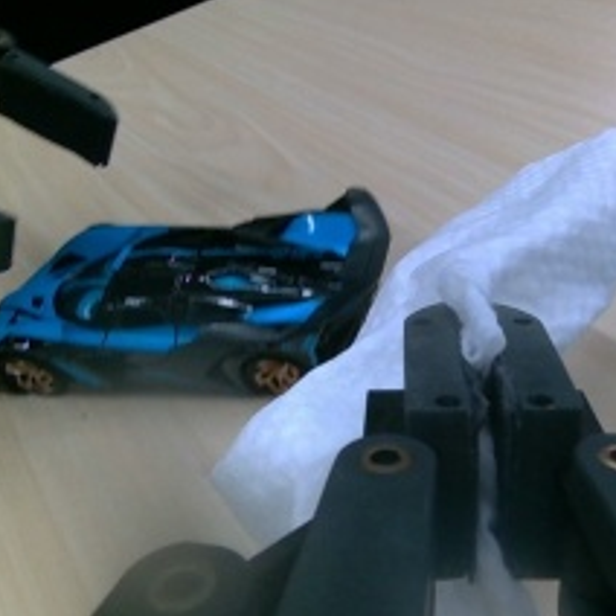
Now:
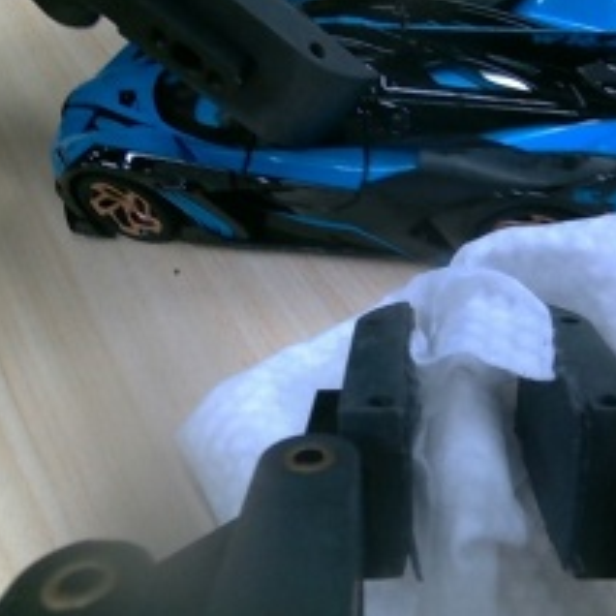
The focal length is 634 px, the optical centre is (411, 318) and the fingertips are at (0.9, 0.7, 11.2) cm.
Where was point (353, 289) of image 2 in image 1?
[197, 417]
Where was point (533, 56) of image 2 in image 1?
[277, 264]
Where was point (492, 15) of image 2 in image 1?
[257, 240]
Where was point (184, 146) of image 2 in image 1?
[67, 331]
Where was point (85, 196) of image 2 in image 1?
[4, 368]
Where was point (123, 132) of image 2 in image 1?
[31, 324]
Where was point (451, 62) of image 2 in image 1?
[227, 269]
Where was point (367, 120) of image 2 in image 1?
[175, 308]
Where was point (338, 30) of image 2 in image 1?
[158, 257]
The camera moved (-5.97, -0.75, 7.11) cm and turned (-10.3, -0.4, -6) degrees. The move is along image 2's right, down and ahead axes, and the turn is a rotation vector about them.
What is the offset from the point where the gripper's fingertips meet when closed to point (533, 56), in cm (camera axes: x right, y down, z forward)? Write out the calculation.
In image 1: (277, 264)
Lens distortion: small
With the camera's turn undone = (277, 264) rotated by (10.3, 0.4, 6) degrees = (290, 132)
Disparity in x = 290 − 533 = -243 px
Pixels from centre = 290 − 411 = -121 px
Depth = (focal length × move right − pixels from centre × move ahead) ÷ disparity = (634 × (-5.97) − (-121) × 7.11) ÷ (-243) = (-3784.98 − (-860.31)) ÷ (-243) = -2924.67 ÷ (-243) = 12.0 cm
Right of the camera = (x − centre x) × depth ÷ focal length = (533 − 411) × 12.0 ÷ 634 = 2.3 cm
Down from the camera = (y − centre y) × depth ÷ focal length = (56 − 318) × 12.0 ÷ 634 = -5.0 cm
Offset = (right, down, depth) − fingertips = (2.3, -5.0, 12.0) − (0.9, 0.7, 11.2) = (1.4, -5.7, 0.8) cm
Between the fingers? no
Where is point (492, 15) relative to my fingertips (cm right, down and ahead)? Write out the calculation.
In image 1: (257, 240)
Lens distortion: small
With the camera's turn undone = (257, 240) rotated by (10.3, 0.4, 6) degrees = (271, 104)
Disparity in x = 271 − 492 = -221 px
Pixels from centre = 271 − 411 = -140 px
Depth = (focal length × move right − pixels from centre × move ahead) ÷ disparity = (634 × (-5.97) − (-140) × 7.11) ÷ (-221) = (-3784.98 − (-995.4)) ÷ (-221) = -2789.58 ÷ (-221) = 12.6 cm
Right of the camera = (x − centre x) × depth ÷ focal length = (492 − 411) × 12.6 ÷ 634 = 1.6 cm
Down from the camera = (y − centre y) × depth ÷ focal length = (15 − 318) × 12.6 ÷ 634 = -6.0 cm
Offset = (right, down, depth) − fingertips = (1.6, -6.0, 12.6) − (0.9, 0.7, 11.2) = (0.7, -6.7, 1.4) cm
Between the fingers? no
